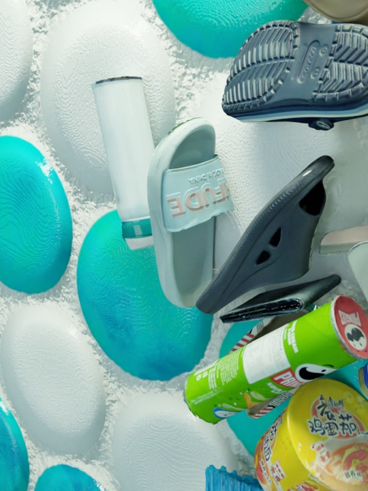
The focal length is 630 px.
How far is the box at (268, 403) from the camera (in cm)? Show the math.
Edges: (264, 319), (264, 415)
True span across the line of sight ~ 11.8 cm
Span in the image = 415 - 319 = 96 px
Depth = focal length * true span / span in the image = 630 * 11.8 / 96 = 77.4 cm
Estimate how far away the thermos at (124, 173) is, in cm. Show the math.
Edges: (115, 78), (148, 247)
True span across the line of sight ~ 23.0 cm
Span in the image = sqrt((148 - 115)**2 + (247 - 78)**2) = 172 px
Depth = focal length * true span / span in the image = 630 * 23.0 / 172 = 84.2 cm
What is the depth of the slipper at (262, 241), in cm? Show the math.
Edges: (323, 155), (213, 314)
True span across the line of sight ~ 22.5 cm
Span in the image = sqrt((323 - 213)**2 + (314 - 155)**2) = 193 px
Depth = focal length * true span / span in the image = 630 * 22.5 / 193 = 73.4 cm
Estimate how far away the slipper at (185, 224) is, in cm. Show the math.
Edges: (170, 131), (194, 306)
True span across the line of sight ~ 21.9 cm
Span in the image = sqrt((194 - 170)**2 + (306 - 131)**2) = 177 px
Depth = focal length * true span / span in the image = 630 * 21.9 / 177 = 77.9 cm
